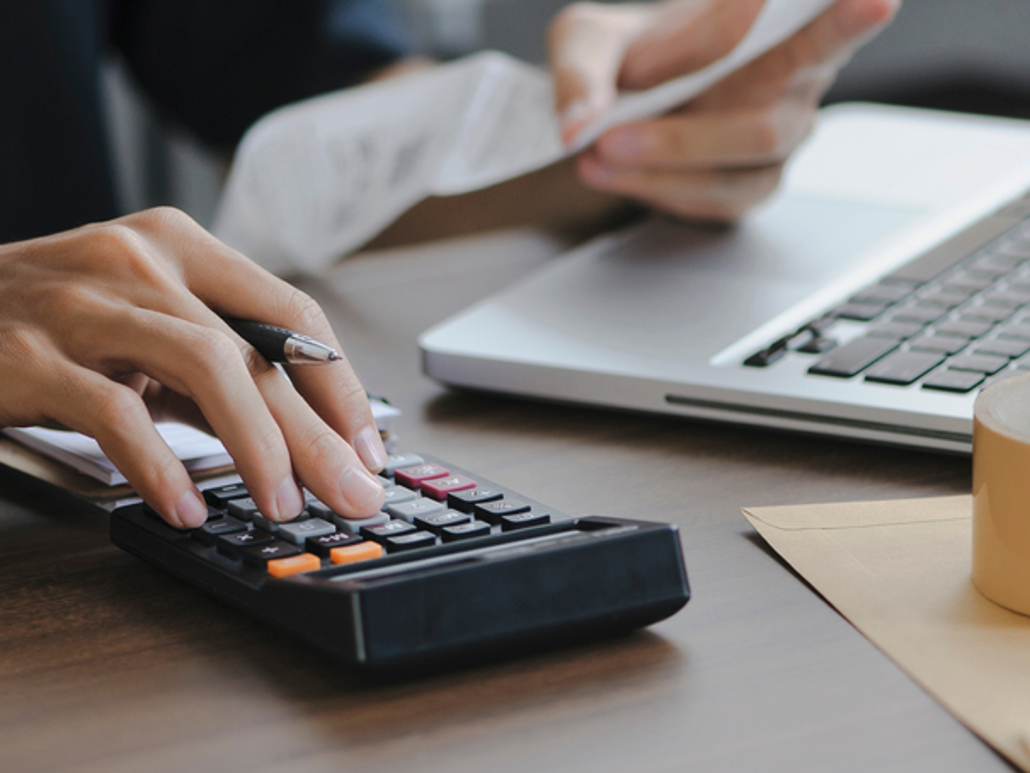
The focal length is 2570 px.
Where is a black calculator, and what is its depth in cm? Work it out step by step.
Pixel: (423, 571)
Edge pixels: (111, 535), (688, 586)
Span in pixels = sqrt((688 - 111)**2 + (586 - 535)**2) = 579 px
True span ~ 15.7 cm
Depth = focal length * true span / span in pixels = 2570 * 15.7 / 579 = 69.7 cm
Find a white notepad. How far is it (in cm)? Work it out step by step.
Pixel: (172, 435)
Edge pixels: (5, 435), (394, 421)
Span in pixels = sqrt((394 - 5)**2 + (435 - 421)**2) = 389 px
True span ~ 12.4 cm
Depth = focal length * true span / span in pixels = 2570 * 12.4 / 389 = 81.9 cm
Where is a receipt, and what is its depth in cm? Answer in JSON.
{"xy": [496, 113], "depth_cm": 109.6}
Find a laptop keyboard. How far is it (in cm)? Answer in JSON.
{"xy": [1024, 286], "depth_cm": 91.6}
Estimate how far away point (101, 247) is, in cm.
80.0
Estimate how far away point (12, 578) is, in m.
0.76
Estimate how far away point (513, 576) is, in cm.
68.6
